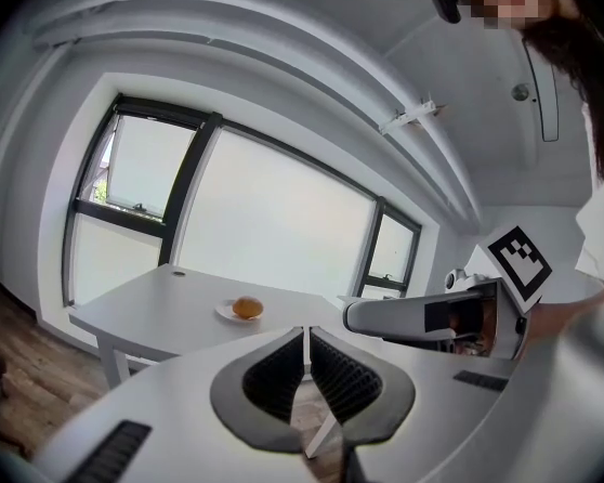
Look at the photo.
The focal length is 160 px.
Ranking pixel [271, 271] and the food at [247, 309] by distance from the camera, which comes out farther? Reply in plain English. Pixel [271, 271] is deeper.
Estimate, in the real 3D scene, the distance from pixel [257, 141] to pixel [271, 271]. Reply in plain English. It's about 100.1 cm.
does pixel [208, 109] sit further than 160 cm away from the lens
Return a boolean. False
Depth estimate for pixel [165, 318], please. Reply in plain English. Its depth is about 31.5 cm.
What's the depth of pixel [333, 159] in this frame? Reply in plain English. That's 119.9 cm.
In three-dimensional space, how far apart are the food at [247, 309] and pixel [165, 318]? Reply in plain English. Estimated: 22.3 cm.
